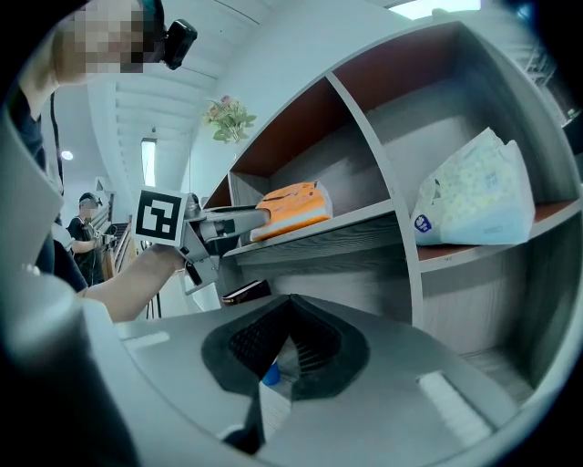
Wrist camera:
- The spot at pixel [401, 169]: more than 9.4 cm from the lens or not? (Y/N)
- Y.
- What's the z-distance of the pack at [291, 209] from the camera, in cm?
- Approx. 22.1 cm.
- From this vantage point, how far off is the spot at pixel [215, 173], in cm?
- Approx. 74.3 cm.
- The spot at pixel [367, 282] or the spot at pixel [298, 266], farther from camera?
- The spot at pixel [298, 266].
- Tell me the distance between the spot at pixel [215, 173] and the pack at [291, 209]. Answer in cm.
- Approx. 77.0 cm.
- the depth at the spot at pixel [387, 222], in cm?
- Approx. 21.2 cm.
